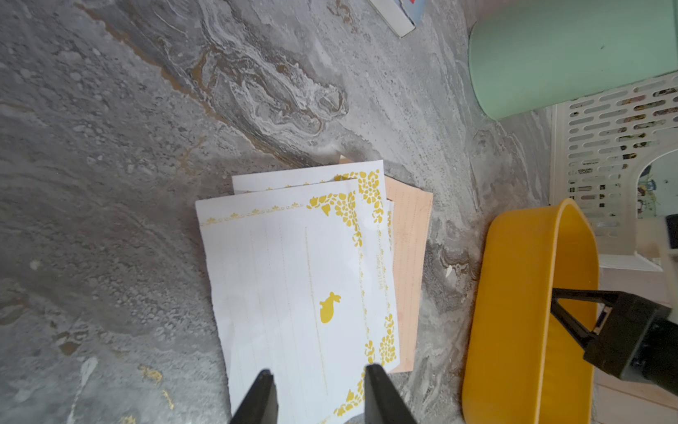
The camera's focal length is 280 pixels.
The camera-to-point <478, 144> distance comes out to 31 centimetres.
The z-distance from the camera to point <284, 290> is 15 centimetres.
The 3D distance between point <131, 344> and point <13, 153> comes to 8 centimetres.
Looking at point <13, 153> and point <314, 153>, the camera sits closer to point <13, 153>.
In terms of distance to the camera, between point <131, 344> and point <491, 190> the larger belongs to point <491, 190>.
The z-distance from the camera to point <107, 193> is 11 centimetres.
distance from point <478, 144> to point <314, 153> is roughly 21 centimetres
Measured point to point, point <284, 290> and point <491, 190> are 27 centimetres apart.
